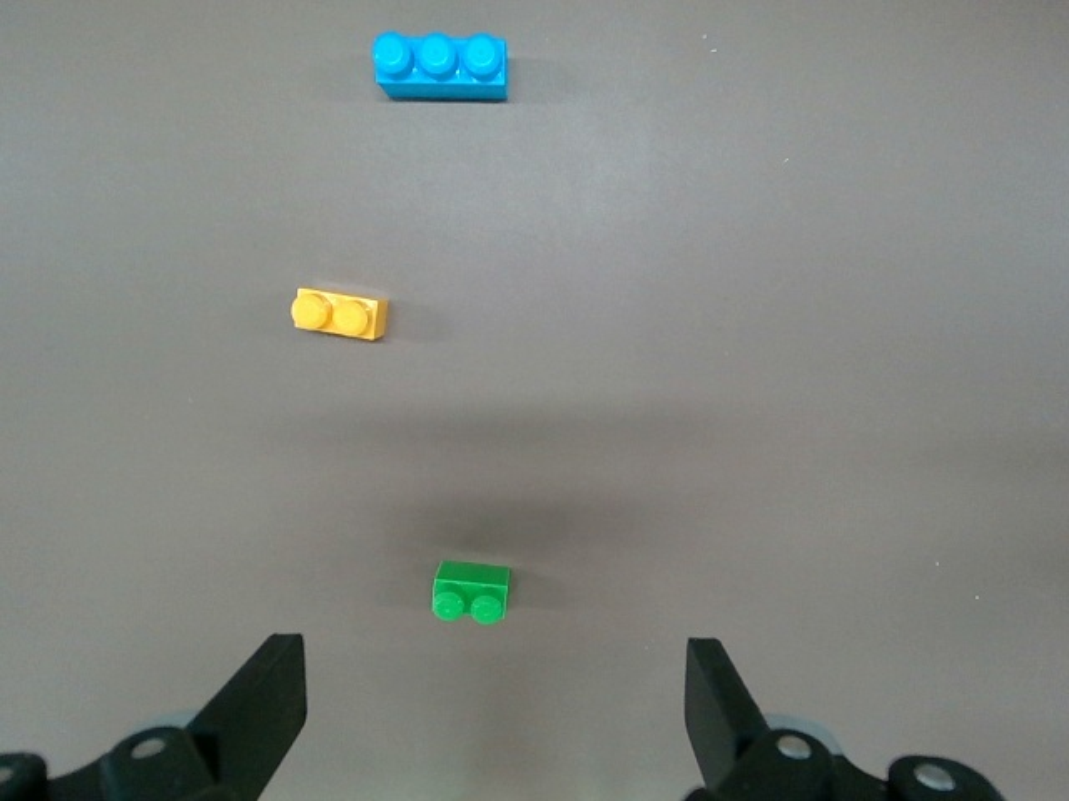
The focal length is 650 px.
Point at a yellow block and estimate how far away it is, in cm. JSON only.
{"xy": [328, 312], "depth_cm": 49.7}
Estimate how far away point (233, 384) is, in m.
0.55
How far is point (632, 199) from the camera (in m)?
0.52
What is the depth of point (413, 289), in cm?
53.6
